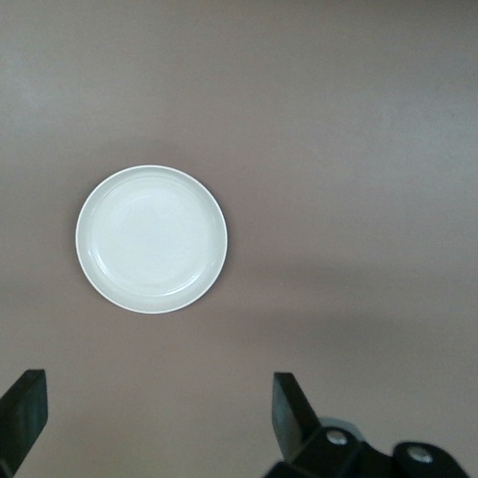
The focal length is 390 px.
Operator: You're looking through the wrist camera. How would you move to aim straight at the beige plate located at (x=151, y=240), in cm?
Robot: 3.6 cm left; 1.7 cm up
